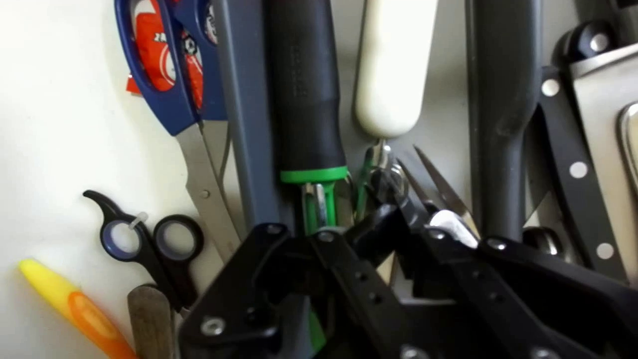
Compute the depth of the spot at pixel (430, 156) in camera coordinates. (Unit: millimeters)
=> about 187 millimeters
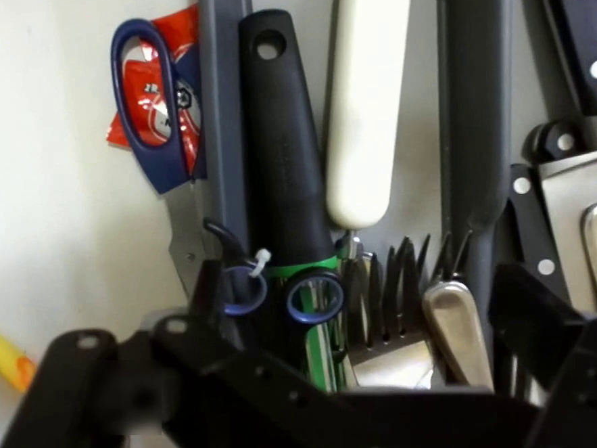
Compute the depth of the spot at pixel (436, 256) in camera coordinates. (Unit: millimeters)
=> about 249 millimeters
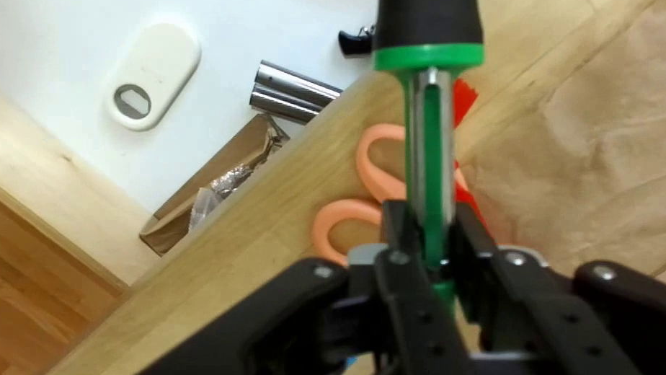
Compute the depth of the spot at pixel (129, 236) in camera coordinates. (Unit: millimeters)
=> about 460 millimeters
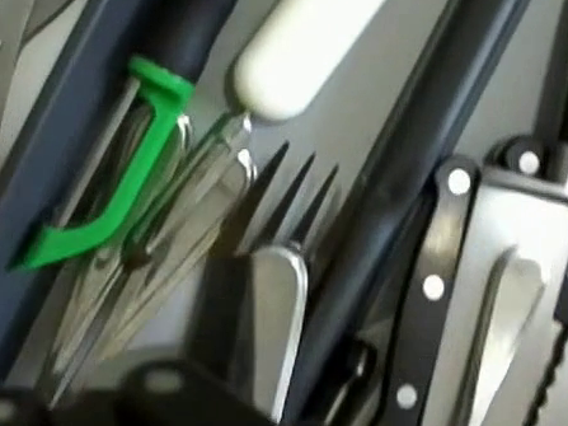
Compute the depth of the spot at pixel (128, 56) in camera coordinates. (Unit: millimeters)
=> about 318 millimeters
